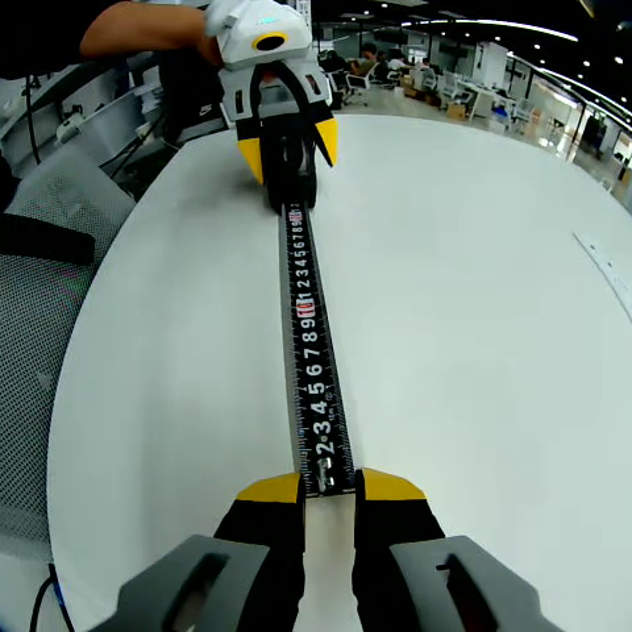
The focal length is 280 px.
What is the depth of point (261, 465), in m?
0.130
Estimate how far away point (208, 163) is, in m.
0.324
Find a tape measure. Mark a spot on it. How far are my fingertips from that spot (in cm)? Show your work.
Where the fingertips would meet: pixel (339, 462), depth ≈ 12.5 cm
Tape measure: pixel (325, 466), depth ≈ 11.6 cm
Ahead = object depth - fingertip depth = 11.6 - 12.5 = -0.9 cm
Right of the fingertips ≈ -0.6 cm
Down from the fingertips ≈ -0.3 cm
Total distance = √(ahead² + right² + down²) = √((-0.9)² + (-0.6)² + (-0.3)²) = 1.1 cm
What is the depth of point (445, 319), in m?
0.174
